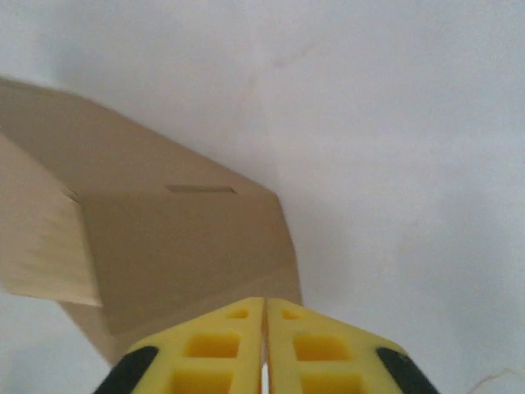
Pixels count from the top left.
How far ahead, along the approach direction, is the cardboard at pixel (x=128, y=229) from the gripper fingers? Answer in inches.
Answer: 2.1 in
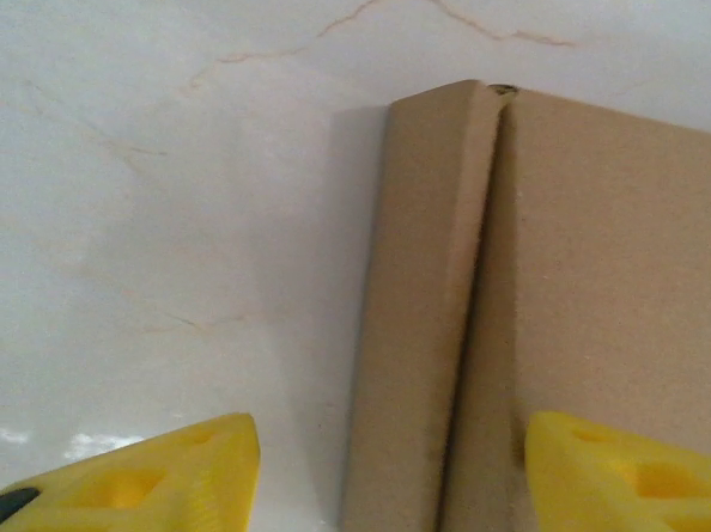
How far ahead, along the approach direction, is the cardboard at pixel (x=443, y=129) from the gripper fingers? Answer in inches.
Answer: 1.7 in
